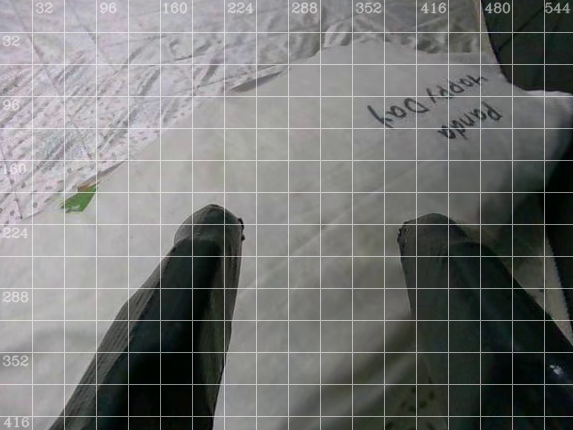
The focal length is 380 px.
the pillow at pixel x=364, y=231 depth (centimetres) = 27
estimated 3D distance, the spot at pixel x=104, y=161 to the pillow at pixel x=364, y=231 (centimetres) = 41
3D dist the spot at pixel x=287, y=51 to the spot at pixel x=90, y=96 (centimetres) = 35
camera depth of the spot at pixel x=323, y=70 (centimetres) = 39
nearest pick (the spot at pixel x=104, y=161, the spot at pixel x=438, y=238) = spot at pixel x=438, y=238
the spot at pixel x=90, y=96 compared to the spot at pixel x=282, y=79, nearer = spot at pixel x=282, y=79
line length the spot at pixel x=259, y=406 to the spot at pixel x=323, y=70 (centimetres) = 32
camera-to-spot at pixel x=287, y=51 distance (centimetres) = 71
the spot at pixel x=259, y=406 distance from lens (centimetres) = 21
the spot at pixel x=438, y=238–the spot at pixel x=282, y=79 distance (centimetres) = 35
